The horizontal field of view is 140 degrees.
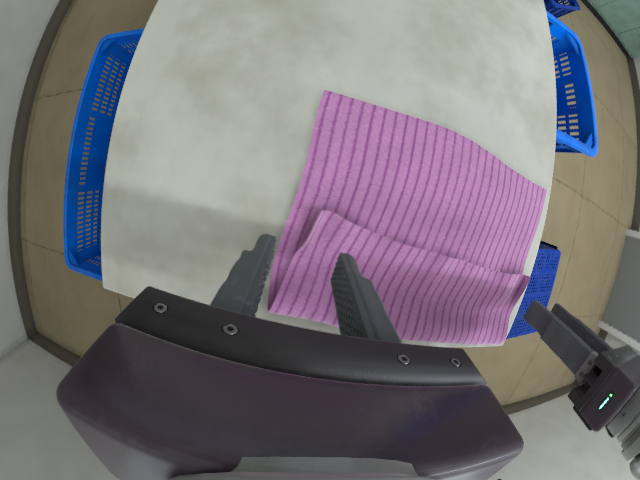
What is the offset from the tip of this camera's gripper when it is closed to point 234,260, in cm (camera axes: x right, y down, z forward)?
(-6.9, 0.5, 5.3)

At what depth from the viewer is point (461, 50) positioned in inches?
8.25

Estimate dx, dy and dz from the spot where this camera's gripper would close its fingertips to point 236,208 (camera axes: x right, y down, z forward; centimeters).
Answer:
(-6.4, -4.2, 4.4)

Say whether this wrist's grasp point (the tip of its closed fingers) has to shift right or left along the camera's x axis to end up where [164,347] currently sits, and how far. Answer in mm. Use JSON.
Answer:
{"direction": "left", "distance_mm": 24}

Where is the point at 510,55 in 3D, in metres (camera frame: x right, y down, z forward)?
(0.242, -0.234, 0.212)

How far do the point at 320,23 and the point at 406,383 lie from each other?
0.286m

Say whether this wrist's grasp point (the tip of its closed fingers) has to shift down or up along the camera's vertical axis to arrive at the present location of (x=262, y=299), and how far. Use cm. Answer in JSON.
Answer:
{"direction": "down", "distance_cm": 4.4}

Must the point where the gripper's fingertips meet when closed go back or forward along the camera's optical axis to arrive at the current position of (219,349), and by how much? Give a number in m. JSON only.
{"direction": "back", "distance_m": 0.129}

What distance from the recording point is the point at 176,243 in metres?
0.230

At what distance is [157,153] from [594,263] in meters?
2.344

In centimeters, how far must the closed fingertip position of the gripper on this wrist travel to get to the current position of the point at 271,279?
7.1

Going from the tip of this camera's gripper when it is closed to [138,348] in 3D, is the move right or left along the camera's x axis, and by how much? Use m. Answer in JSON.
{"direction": "left", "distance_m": 0.029}

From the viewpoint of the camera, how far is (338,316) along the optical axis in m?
0.145

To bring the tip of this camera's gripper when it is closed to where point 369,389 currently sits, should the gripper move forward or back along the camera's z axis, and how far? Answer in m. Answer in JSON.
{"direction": "back", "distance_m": 0.130}

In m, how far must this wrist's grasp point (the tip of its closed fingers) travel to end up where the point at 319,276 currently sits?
0.059

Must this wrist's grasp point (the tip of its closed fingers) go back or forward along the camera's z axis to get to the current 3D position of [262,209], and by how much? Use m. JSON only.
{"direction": "forward", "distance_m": 0.046}

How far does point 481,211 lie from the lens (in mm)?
247

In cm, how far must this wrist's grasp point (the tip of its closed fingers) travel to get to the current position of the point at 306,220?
5.8

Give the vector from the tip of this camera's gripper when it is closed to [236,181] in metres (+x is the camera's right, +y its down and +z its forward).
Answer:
(-0.064, -0.066, 0.039)

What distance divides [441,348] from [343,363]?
40mm
